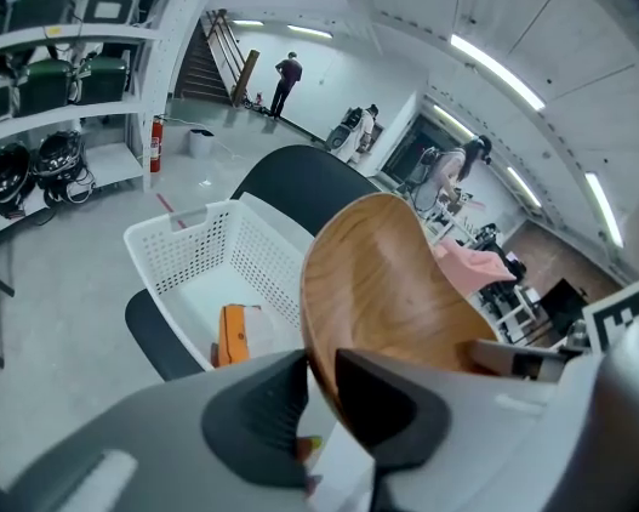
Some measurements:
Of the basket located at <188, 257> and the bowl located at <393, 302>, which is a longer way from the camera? basket
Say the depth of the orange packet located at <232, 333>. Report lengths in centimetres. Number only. 32.5
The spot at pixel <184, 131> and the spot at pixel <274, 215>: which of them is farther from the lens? spot at pixel <184, 131>
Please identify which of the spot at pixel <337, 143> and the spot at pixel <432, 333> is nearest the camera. spot at pixel <432, 333>
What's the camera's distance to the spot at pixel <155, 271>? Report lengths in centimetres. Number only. 29.7
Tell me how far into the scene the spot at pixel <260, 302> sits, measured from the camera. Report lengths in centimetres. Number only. 46.8
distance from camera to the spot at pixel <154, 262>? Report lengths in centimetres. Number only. 28.5
